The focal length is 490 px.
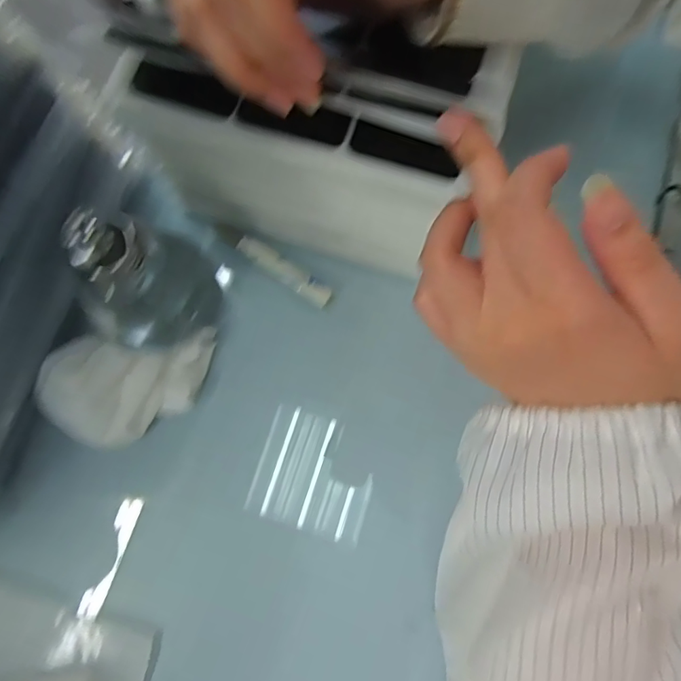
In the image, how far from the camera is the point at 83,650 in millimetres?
286

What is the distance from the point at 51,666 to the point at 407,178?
0.34 meters

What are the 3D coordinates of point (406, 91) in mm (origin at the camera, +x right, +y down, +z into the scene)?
(27, -102, 202)

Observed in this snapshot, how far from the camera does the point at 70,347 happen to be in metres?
0.31

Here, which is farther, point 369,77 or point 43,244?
point 43,244

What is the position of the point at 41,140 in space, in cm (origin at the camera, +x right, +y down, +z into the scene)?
(-17.5, -11.7, 28.8)

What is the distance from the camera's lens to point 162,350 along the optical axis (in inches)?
12.37

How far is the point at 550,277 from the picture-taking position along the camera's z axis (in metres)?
0.17

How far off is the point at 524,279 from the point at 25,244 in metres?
0.29

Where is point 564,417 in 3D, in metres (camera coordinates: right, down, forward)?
(0.088, 0.030, 0.193)

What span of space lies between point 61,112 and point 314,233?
165 mm

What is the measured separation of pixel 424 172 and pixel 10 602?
361mm

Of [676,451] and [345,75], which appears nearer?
[676,451]

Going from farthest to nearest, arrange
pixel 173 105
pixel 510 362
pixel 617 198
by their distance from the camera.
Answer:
pixel 173 105
pixel 510 362
pixel 617 198

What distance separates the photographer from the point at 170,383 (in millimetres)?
313

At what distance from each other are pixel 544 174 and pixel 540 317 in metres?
0.05

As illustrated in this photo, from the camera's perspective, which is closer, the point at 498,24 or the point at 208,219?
the point at 498,24

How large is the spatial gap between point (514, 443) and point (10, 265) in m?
0.30

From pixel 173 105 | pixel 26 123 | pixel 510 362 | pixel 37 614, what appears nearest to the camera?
pixel 510 362

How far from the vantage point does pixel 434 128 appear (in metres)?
0.21

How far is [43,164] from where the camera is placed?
0.957ft

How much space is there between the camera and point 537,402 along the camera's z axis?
0.20 meters

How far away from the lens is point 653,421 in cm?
17.8
